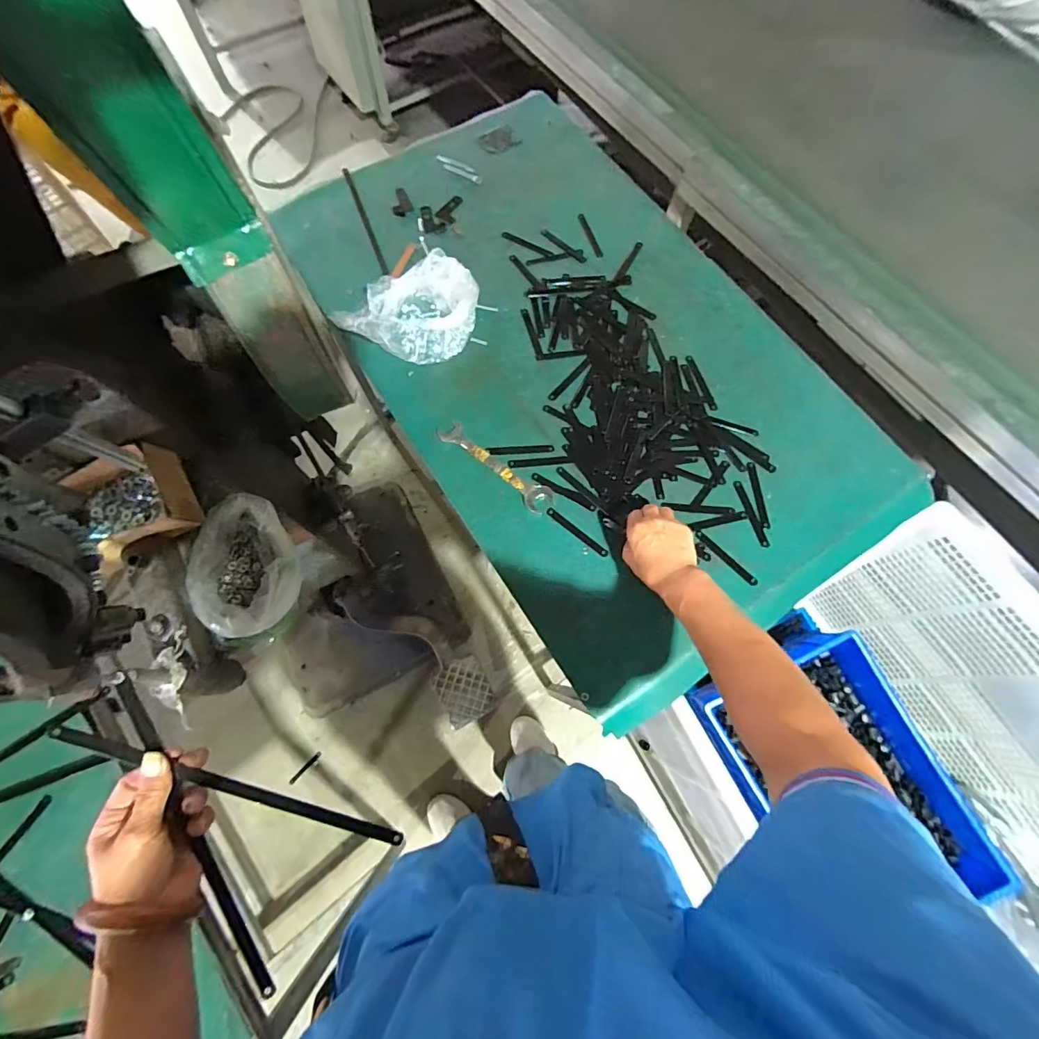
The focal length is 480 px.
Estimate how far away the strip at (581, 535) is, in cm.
65.6
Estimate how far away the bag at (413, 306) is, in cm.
73.3
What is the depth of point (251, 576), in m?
0.52
